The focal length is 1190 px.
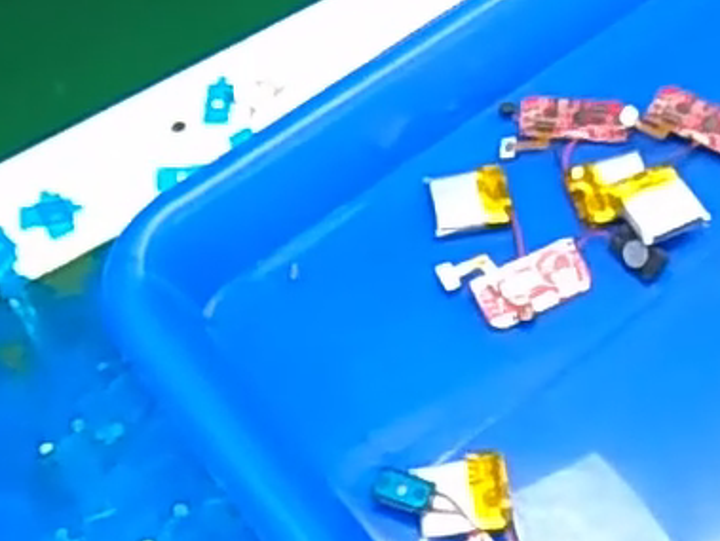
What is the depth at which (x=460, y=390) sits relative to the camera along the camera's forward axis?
0.962ft

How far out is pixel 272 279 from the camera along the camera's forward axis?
0.313 meters

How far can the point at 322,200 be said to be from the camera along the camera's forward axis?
1.100 feet

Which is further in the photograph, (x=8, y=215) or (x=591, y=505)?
(x=8, y=215)

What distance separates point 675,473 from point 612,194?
0.246ft

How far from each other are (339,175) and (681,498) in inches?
5.10

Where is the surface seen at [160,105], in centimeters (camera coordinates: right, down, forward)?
(-5.8, -4.8, 35.0)

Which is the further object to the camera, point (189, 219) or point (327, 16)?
point (327, 16)

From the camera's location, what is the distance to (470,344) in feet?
0.980

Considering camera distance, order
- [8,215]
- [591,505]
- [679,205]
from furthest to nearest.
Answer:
[8,215] → [679,205] → [591,505]

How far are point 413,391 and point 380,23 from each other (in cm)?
12.4

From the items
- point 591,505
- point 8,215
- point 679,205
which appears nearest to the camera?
point 591,505

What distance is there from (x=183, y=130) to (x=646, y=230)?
0.137m

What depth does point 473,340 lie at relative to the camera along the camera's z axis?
11.77 inches

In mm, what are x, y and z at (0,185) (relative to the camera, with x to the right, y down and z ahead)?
(-100, -24, 340)

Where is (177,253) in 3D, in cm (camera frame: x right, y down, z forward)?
(-4.5, -0.4, 30.3)

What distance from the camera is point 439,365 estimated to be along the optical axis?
0.298m

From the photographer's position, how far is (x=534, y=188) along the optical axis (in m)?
0.319

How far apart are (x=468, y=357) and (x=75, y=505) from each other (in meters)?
0.101

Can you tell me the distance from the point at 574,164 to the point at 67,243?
0.141m

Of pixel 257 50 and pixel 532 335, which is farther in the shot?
pixel 257 50

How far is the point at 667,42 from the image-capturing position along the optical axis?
357 millimetres

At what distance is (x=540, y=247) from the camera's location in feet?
1.004
